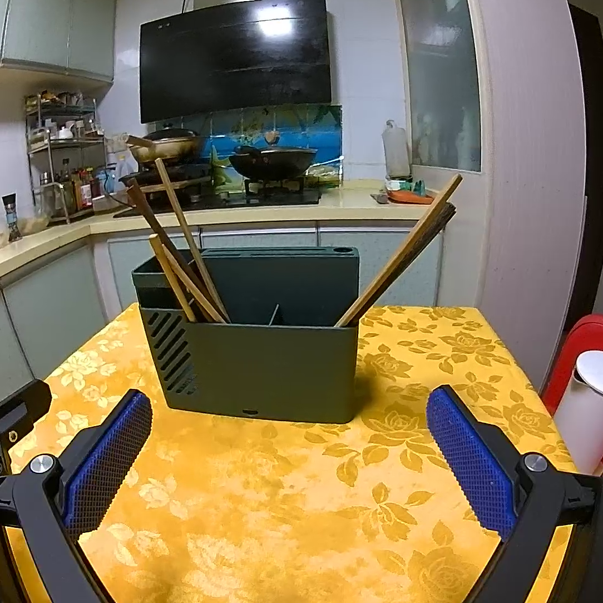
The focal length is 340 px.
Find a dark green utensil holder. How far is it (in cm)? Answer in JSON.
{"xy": [281, 362], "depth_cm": 30.6}
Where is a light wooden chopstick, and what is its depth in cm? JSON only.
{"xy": [160, 167], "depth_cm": 29.8}
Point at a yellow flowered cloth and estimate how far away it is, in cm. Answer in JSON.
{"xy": [237, 533], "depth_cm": 21.5}
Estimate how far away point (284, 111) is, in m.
1.344
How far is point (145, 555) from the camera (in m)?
0.188
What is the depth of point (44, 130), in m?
1.004
